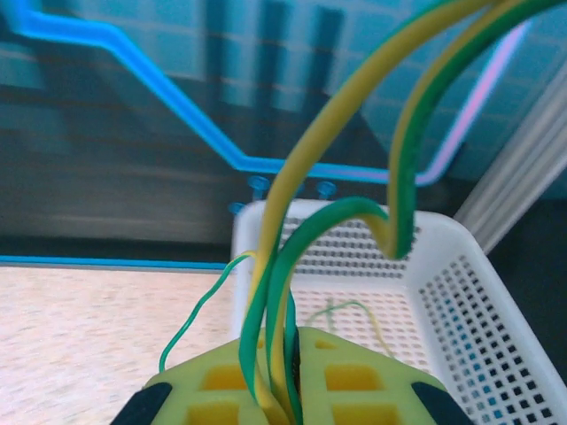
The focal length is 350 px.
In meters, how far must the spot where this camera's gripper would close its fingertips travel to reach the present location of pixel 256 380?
0.03

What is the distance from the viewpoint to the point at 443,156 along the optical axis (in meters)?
0.36

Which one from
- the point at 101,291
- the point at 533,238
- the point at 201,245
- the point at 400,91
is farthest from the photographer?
the point at 201,245

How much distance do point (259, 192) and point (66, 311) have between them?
0.24 m

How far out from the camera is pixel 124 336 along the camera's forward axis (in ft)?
1.15

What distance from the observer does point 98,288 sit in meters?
0.38

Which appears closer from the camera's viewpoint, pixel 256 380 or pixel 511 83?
pixel 256 380

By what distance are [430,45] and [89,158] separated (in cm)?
31.7

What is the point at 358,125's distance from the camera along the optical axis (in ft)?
1.06

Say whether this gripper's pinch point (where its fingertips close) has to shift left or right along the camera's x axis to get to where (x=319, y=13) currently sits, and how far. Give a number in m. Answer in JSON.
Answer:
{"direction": "right", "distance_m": 0.024}

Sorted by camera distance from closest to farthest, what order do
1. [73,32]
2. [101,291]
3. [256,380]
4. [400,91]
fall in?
1. [256,380]
2. [73,32]
3. [400,91]
4. [101,291]

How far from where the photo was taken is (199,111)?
11.93 inches

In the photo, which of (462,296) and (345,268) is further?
(345,268)

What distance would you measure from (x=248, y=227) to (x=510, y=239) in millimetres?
287

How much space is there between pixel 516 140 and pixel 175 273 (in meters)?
0.40

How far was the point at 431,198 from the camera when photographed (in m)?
0.40

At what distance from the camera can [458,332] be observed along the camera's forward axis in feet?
1.20

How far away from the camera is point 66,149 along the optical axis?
318 mm

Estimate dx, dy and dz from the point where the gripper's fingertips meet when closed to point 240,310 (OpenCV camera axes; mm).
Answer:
(-37, 41, 185)

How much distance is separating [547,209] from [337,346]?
1.185ft

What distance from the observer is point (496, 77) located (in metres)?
0.30

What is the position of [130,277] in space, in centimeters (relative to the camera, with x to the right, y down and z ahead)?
(-17.8, 7.1, 40.0)

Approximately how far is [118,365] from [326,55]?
33.9 cm

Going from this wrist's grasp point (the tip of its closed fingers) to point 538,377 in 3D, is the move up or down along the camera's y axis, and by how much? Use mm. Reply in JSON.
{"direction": "down", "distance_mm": 100}

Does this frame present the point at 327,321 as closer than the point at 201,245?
Yes

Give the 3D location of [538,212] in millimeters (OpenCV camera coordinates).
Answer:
(257, -4, 348)

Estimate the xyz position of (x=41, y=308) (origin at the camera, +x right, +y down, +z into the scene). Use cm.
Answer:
(-25.3, 9.6, 35.7)
